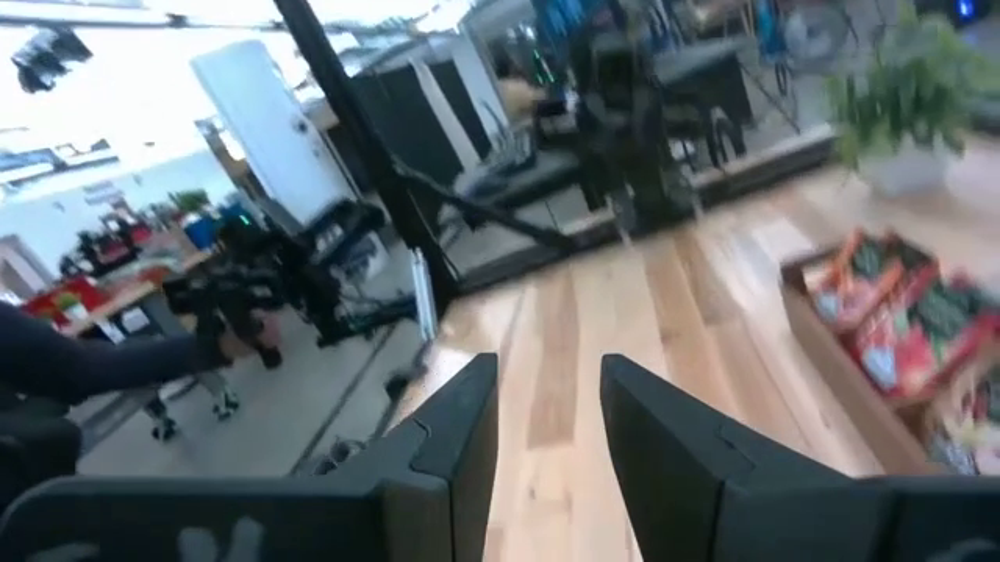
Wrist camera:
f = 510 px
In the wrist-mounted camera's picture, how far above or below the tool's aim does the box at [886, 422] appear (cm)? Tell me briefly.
Around 10.6 centimeters down, I think.
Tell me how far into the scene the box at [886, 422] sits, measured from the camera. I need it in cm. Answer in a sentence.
The camera is 26.6 centimeters from the box at [886, 422].
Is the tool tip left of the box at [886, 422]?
yep
